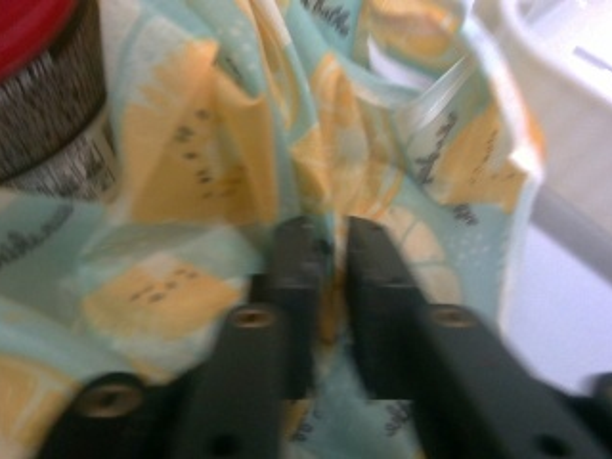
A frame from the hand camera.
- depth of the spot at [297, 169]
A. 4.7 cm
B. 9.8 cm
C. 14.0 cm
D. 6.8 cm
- B
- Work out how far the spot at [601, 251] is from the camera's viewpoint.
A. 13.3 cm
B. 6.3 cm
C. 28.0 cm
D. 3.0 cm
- A
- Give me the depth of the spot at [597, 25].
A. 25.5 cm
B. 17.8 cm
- B
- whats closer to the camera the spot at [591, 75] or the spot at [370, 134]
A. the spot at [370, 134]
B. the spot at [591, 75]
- A
